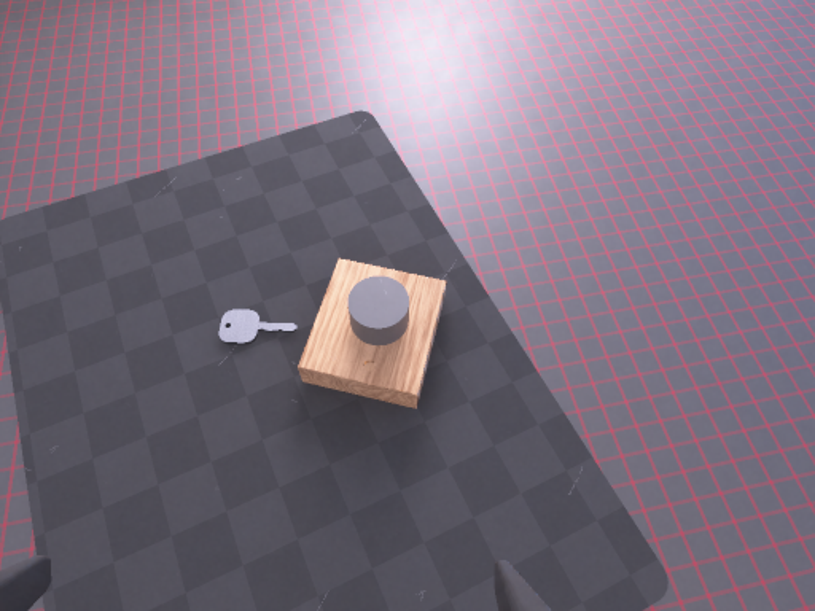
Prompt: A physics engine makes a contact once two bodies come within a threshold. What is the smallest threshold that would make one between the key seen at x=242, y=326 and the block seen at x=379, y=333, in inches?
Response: 0.7

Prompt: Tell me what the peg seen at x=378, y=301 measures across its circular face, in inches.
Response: 1.6

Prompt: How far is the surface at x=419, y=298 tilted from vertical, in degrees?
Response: 90

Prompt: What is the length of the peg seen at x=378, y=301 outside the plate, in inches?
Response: 0.9

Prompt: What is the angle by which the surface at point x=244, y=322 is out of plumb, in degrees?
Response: 90

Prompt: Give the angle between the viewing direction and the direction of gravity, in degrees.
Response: 31

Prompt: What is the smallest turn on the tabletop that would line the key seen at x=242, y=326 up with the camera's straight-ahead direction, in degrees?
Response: 89

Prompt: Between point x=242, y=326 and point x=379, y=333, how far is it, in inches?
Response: 4.2

